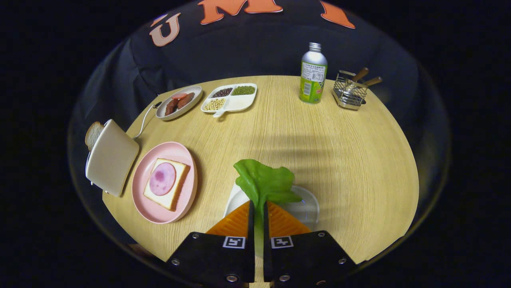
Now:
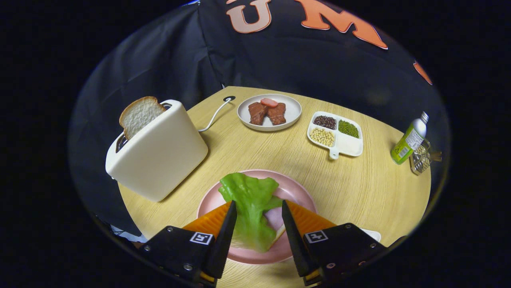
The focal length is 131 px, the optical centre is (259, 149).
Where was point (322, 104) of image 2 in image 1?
[228, 81]
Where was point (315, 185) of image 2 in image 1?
[205, 144]
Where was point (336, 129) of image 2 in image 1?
[229, 95]
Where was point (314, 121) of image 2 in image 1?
[212, 96]
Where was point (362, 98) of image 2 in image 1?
[269, 62]
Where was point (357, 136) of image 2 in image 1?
[252, 92]
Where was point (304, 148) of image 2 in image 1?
[200, 119]
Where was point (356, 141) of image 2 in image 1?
[249, 97]
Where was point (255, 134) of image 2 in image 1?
[168, 123]
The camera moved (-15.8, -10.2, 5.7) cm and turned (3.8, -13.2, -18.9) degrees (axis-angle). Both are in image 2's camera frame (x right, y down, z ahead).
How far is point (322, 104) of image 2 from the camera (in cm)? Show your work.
In image 1: (228, 81)
Lens distortion: too large to triangulate
Depth ~ 43.6 cm
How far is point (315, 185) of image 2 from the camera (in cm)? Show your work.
In image 1: (205, 144)
Lens distortion: too large to triangulate
Depth ~ 23.2 cm
